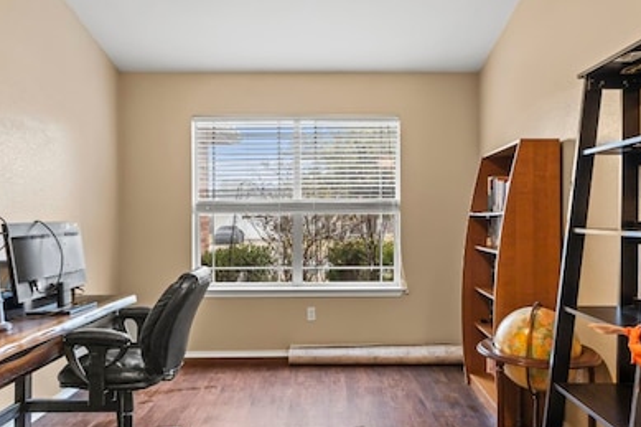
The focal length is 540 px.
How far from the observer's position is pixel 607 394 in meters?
2.17

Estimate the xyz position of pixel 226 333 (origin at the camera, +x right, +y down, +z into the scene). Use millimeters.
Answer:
(-797, 1026, 4587)

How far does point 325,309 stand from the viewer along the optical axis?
4621 millimetres

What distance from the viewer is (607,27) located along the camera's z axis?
2517mm

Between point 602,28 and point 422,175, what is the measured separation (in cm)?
222

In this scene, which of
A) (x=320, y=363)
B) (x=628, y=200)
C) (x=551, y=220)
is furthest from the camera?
(x=320, y=363)

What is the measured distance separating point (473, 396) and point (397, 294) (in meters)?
1.17

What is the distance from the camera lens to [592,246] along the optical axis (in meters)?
2.71

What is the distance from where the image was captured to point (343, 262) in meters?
4.72

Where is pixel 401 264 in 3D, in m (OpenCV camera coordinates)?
(0.70, 0.45, 4.66)

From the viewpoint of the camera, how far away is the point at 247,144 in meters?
4.70

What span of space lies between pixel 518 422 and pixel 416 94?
108 inches

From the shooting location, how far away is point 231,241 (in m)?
4.72

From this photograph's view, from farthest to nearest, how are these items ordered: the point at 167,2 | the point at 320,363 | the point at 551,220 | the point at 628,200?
the point at 320,363 > the point at 167,2 > the point at 551,220 > the point at 628,200

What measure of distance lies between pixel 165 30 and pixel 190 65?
1.69 ft

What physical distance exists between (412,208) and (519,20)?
171 cm

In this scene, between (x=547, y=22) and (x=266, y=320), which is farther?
(x=266, y=320)

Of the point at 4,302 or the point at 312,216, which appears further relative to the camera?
the point at 312,216

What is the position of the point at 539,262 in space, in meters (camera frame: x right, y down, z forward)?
(1.26, 0.28, 3.06)

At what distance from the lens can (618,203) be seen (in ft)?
8.03

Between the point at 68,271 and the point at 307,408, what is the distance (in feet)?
5.52

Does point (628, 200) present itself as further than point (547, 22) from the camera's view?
No

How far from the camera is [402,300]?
462cm
